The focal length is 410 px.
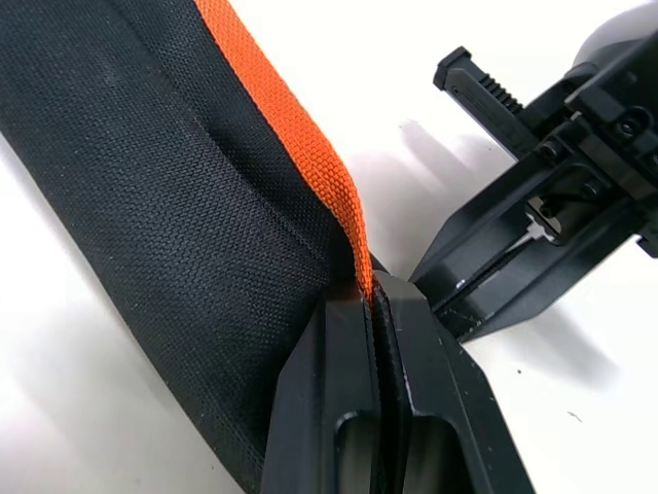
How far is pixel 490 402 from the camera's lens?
0.060 metres

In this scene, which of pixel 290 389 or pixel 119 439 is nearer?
pixel 290 389

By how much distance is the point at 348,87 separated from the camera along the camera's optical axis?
0.169m

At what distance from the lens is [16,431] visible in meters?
0.088

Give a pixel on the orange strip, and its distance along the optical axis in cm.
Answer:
[298, 134], 10.7 cm

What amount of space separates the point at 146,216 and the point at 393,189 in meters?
0.090

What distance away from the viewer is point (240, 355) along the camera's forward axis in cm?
8.5

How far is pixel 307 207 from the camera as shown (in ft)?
0.340

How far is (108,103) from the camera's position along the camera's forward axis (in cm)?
10.1

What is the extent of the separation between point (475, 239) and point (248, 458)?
0.248 feet

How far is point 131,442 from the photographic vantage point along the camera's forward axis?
0.089 m

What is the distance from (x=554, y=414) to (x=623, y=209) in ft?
0.213

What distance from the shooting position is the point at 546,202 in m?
0.109

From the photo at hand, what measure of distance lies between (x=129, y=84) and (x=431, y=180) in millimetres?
109

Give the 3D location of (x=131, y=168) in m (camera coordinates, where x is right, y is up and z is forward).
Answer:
(-0.047, 0.019, 0.095)

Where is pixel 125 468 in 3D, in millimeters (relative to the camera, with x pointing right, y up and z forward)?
(-44, -49, 87)
